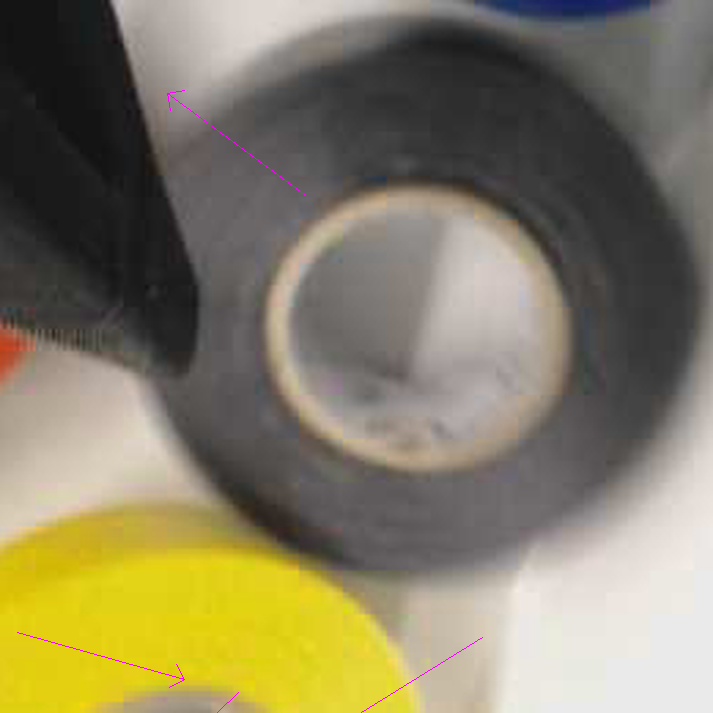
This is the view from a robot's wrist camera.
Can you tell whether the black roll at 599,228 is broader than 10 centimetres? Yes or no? No.
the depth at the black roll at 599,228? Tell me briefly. Close to 22.8 centimetres.
